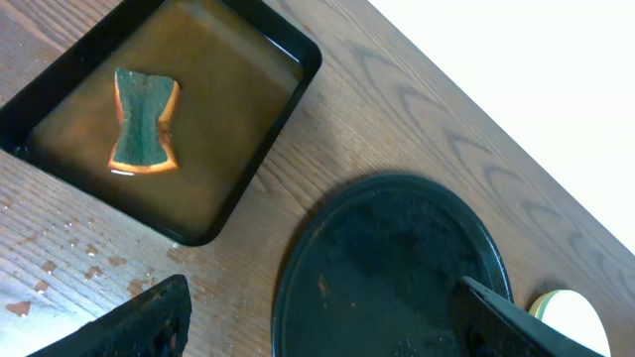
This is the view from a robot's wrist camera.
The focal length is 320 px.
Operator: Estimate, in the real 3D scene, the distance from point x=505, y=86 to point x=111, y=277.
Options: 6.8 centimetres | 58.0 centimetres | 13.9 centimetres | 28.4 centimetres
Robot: 58.0 centimetres
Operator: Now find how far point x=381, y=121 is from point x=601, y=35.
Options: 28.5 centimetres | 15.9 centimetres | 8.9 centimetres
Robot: 28.5 centimetres
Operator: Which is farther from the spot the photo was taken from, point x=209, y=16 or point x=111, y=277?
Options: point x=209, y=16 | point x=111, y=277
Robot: point x=209, y=16
